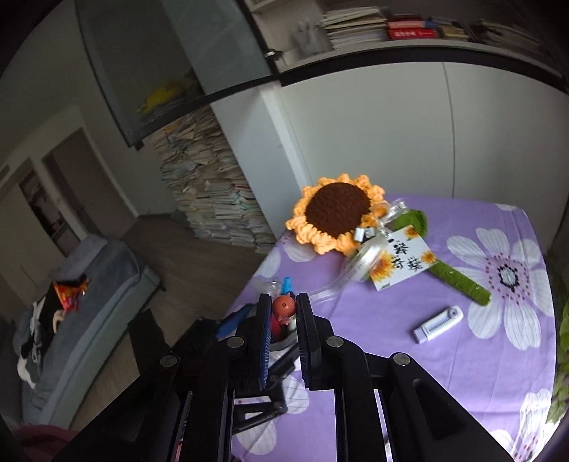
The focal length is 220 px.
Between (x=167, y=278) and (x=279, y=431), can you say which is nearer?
(x=279, y=431)

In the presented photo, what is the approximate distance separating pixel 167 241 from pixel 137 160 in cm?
109.9

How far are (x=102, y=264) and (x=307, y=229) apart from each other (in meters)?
1.430

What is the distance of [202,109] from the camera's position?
80.1cm

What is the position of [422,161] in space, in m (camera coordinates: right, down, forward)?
(0.425, -0.247, 0.536)

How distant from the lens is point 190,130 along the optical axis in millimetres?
940

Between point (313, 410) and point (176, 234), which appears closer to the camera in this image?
point (313, 410)

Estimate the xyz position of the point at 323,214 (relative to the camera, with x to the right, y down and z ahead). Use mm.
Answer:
(75, -54, 401)

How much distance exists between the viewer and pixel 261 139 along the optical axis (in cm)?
69.7

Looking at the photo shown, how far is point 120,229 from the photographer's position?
9.797 ft

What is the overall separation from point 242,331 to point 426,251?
0.314 meters

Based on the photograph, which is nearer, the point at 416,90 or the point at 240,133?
the point at 416,90

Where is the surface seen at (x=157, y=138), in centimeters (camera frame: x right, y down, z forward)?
(-79.8, -66.3, 111.5)

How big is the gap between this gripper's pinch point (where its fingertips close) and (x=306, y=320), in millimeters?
39

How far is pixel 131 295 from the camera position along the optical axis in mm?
1156

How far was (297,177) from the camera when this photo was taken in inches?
30.12

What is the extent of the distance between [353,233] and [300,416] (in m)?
0.307

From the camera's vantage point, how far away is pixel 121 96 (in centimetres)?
26.1

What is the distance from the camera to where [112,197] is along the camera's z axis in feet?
9.278

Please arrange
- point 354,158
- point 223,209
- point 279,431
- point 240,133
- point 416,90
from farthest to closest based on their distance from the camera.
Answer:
point 223,209 > point 240,133 > point 354,158 > point 416,90 > point 279,431

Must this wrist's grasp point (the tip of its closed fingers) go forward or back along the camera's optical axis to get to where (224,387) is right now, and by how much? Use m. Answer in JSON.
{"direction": "back", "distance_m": 0.075}

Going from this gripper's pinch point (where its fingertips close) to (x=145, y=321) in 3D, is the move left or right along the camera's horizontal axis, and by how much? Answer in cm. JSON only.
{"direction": "left", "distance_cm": 11.5}

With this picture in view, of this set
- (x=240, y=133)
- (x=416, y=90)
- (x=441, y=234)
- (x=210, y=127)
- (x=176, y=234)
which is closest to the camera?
(x=441, y=234)

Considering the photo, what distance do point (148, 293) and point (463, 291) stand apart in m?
1.589

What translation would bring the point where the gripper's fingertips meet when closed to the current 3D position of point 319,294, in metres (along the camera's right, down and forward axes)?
(0.059, 0.049, 0.223)

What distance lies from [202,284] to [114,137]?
93.54 inches

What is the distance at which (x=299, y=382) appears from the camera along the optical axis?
0.251 m
